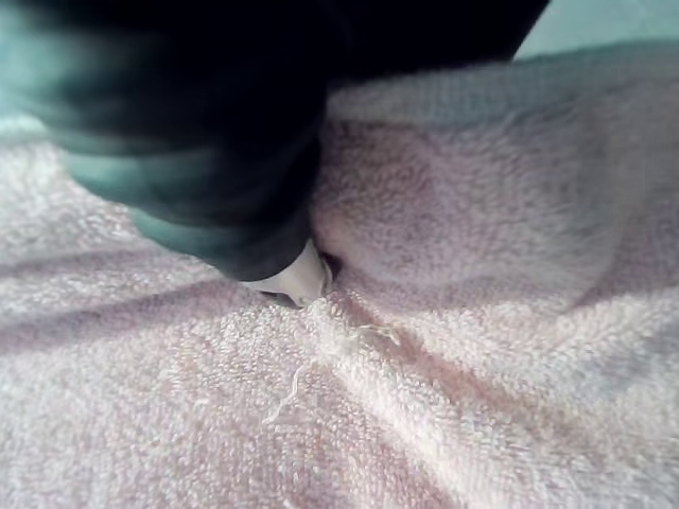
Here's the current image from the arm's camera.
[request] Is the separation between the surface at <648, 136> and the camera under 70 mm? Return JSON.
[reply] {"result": false}
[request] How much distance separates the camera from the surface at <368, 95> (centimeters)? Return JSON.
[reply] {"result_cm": 6}
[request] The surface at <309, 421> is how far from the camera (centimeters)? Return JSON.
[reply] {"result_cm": 10}
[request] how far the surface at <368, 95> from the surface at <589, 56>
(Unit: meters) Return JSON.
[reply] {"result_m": 0.08}
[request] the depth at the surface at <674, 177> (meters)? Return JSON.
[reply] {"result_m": 0.11}
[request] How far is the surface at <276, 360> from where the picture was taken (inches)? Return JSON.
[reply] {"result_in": 4}
